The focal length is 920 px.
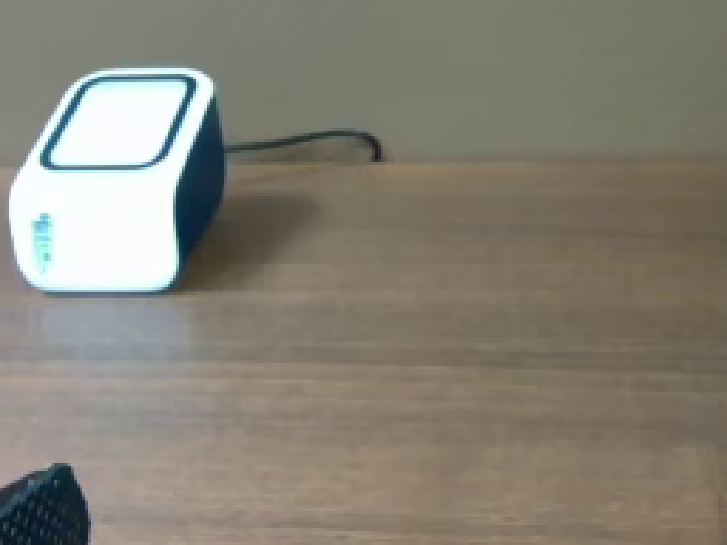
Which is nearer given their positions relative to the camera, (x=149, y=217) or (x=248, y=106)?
(x=149, y=217)

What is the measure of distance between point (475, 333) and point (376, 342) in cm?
4.8

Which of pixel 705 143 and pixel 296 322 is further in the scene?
pixel 705 143

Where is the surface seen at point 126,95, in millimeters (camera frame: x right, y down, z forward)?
(-133, -103, 552)

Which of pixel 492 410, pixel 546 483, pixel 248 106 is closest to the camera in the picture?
pixel 546 483

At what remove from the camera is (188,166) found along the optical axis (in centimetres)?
51.2

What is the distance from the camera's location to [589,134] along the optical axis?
0.607 meters

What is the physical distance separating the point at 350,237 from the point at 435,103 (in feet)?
0.406

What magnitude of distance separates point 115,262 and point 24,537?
0.432 metres

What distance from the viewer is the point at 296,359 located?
1.484 ft

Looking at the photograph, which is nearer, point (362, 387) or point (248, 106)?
point (362, 387)

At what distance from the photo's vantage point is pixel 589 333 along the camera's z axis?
43.9 cm

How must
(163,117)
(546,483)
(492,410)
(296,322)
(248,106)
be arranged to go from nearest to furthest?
(546,483)
(492,410)
(296,322)
(163,117)
(248,106)

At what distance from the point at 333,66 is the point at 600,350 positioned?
0.288 metres

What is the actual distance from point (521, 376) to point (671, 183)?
22.2cm

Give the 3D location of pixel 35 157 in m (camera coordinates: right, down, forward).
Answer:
(-0.172, -0.063, 0.528)

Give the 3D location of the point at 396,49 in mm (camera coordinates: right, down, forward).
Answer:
(23, -147, 602)

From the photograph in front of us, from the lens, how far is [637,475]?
0.355 meters

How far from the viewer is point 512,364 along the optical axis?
0.427m

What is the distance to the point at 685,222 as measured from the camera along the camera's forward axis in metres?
0.523

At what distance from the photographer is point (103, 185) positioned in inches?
19.74

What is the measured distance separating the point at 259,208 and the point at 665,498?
0.335 m

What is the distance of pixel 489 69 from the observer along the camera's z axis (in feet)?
1.955
